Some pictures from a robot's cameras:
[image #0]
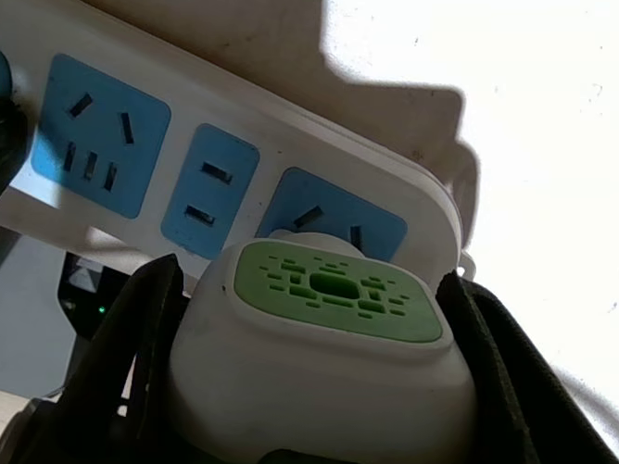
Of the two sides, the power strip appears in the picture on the left.
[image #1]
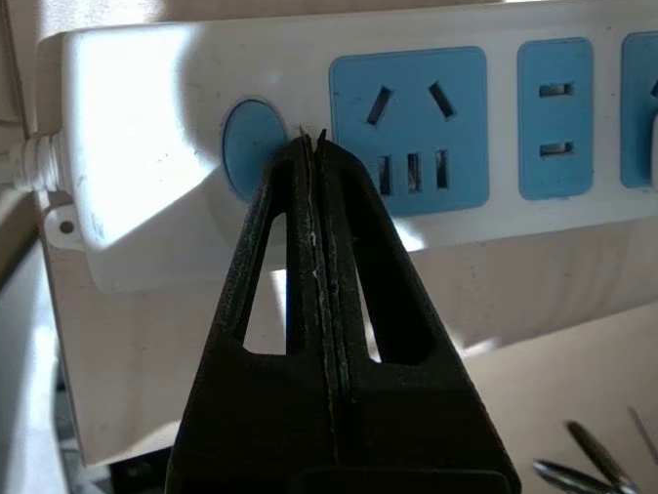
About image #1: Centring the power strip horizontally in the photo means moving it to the left.
